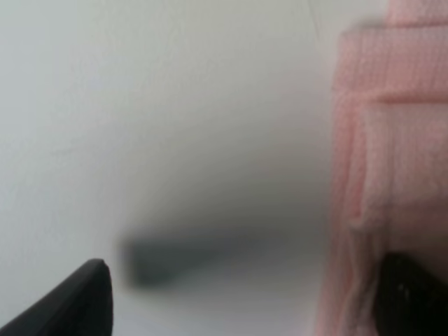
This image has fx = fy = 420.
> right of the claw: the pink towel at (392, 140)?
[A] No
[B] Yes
B
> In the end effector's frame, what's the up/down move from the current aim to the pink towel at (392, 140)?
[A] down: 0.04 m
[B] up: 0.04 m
B
